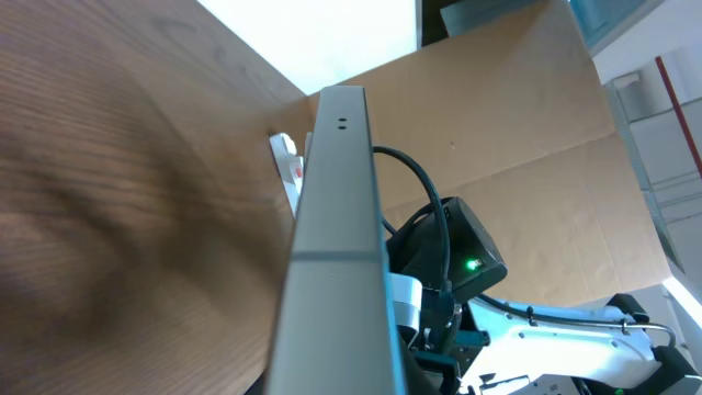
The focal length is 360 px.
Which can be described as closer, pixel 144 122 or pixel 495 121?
pixel 144 122

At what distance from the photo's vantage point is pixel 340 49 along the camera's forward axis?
2.965ft

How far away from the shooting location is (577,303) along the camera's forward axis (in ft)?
2.999

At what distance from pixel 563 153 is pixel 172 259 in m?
0.960

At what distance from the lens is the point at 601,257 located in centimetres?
90.8

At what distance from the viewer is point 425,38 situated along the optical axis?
1.020 m

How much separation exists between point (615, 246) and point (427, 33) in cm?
75.5

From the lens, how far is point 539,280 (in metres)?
0.938

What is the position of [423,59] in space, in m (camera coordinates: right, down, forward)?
(0.202, -0.399, 1.027)

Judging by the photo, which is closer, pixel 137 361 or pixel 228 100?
pixel 137 361

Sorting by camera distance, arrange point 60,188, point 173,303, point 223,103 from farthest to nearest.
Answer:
point 223,103, point 173,303, point 60,188

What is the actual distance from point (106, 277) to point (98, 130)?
4.93 inches

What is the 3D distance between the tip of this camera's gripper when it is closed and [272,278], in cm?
44.1

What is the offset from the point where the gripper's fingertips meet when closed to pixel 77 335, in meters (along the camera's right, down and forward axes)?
(-0.177, 0.055, 0.132)

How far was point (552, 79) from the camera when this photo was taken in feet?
3.104

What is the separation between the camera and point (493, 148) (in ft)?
3.205

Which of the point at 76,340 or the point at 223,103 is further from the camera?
the point at 223,103

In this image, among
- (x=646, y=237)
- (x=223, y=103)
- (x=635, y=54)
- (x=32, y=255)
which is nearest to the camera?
(x=32, y=255)

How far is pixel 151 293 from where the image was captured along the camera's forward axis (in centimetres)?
29.5

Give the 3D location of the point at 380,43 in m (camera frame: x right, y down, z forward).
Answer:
(0.068, -0.407, 0.935)

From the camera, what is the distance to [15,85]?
242 mm

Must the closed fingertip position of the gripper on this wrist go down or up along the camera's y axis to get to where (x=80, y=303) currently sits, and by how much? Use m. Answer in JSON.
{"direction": "down", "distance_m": 0.037}

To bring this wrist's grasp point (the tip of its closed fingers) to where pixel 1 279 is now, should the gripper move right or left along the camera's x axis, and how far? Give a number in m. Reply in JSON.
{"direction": "left", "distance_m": 0.197}

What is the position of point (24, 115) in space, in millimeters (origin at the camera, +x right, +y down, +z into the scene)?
(-225, -56, 241)

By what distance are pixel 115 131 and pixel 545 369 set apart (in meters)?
0.430

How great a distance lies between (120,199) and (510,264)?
3.026ft

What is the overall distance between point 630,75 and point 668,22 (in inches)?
36.88
